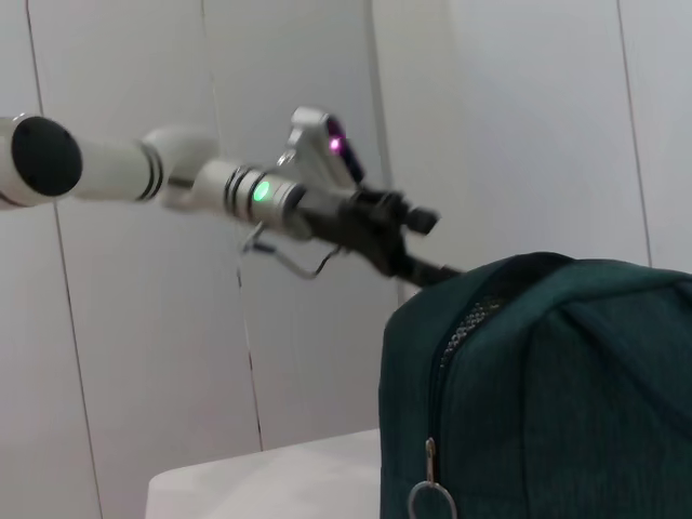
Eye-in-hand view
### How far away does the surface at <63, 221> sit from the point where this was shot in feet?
Roughly 4.7 feet from the viewpoint.

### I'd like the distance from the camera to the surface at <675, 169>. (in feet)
Somewhere near 2.3 feet.

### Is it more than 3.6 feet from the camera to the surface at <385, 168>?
yes

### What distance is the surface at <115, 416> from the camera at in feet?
About 4.8 feet.

